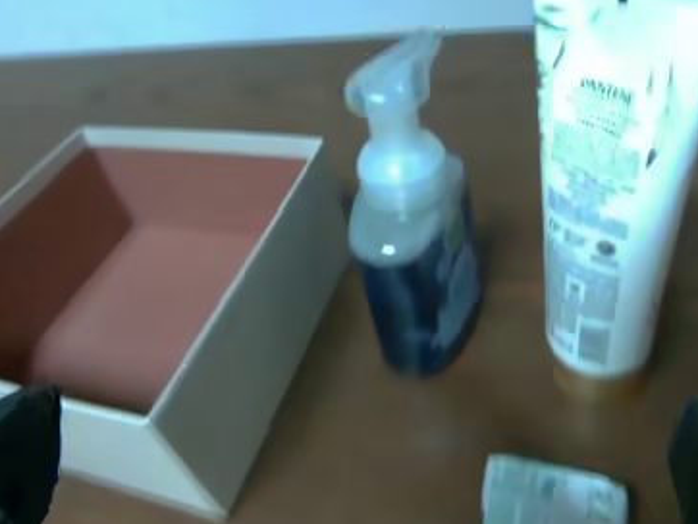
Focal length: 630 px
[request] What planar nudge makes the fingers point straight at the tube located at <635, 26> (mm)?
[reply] 83 millimeters to the right, 45 millimeters up
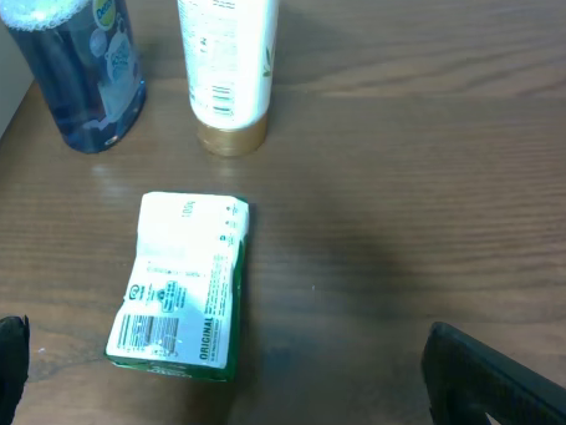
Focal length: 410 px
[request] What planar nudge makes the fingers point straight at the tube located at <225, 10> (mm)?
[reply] 0 millimeters to the right, 76 millimeters up
